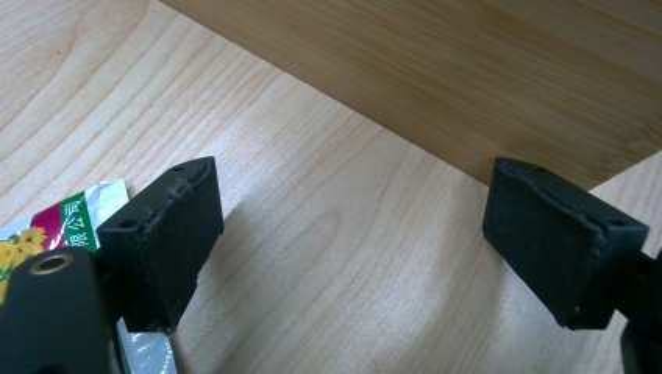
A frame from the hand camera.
Input: What's the as-the-crow-flies distance from the flower-printed foil tea sachet at [66, 223] to the spot at [3, 133]?
Output: 0.051 metres
Input: What depth would a depth sensor at the camera report for the flower-printed foil tea sachet at [66, 223]?
Output: 0.091 metres
Input: Nearer to camera: the spot at [189, 279], or the spot at [317, 189]?
Output: The spot at [189, 279]
Input: What's the length of the vector from the spot at [608, 164] to the spot at [317, 189]?
Output: 0.073 metres
Input: From the spot at [199, 309], how far is the spot at [97, 145]?
Output: 0.065 metres
Input: For this image, determine the depth of the spot at [220, 337].
Output: 0.088 metres
Input: Depth to the spot at [199, 309], please.
Output: 0.091 metres
Input: If you measured straight from the spot at [189, 279] to the spot at [220, 337] with a ruler, what would you get?
Output: 0.027 metres
